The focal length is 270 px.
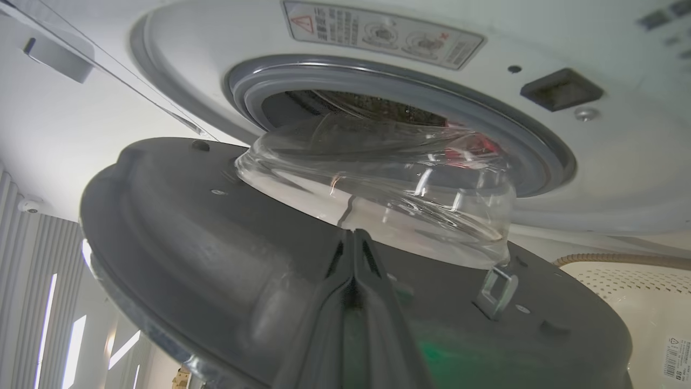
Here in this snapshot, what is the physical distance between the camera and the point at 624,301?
370mm

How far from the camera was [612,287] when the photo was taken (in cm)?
36.4

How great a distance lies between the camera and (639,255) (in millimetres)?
328

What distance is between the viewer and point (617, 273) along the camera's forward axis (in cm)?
34.3
